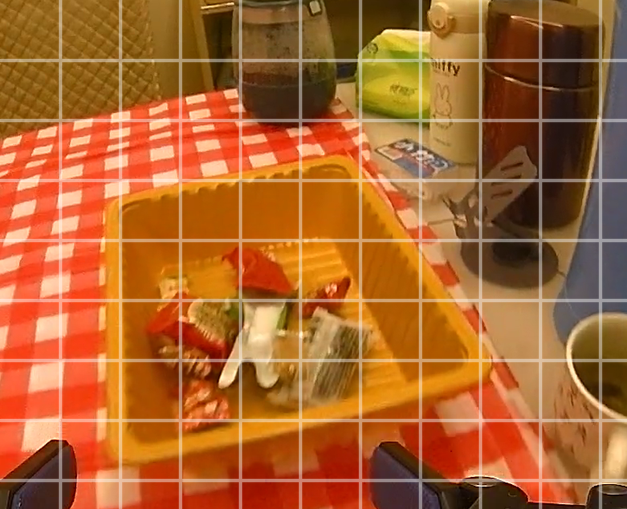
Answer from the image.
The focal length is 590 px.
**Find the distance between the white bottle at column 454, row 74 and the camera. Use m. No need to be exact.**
It's 0.58 metres away.

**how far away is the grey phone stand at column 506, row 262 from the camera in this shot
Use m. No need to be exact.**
Close to 0.50 metres.

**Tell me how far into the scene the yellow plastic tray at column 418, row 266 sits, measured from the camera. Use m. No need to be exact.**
Somewhere near 0.39 metres.

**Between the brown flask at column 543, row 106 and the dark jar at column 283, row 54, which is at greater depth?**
The dark jar, it's more distant.

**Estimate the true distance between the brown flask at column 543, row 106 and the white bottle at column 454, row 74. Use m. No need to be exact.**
My estimate is 0.13 metres.

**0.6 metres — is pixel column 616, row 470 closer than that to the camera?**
Yes

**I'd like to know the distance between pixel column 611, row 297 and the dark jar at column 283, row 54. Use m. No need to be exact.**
About 0.46 metres apart.

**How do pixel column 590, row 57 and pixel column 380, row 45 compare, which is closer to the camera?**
Pixel column 590, row 57 is closer to the camera.

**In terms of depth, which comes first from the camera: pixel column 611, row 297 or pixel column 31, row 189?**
Pixel column 611, row 297 is nearer.

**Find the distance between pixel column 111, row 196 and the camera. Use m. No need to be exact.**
Around 0.62 metres.

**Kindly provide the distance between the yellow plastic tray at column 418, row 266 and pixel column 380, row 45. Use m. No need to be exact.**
About 0.43 metres, straight-line.

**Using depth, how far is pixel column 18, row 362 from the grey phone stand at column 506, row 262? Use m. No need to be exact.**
The distance is about 0.41 metres.

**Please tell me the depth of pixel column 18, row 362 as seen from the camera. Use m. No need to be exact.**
0.42 metres or so.

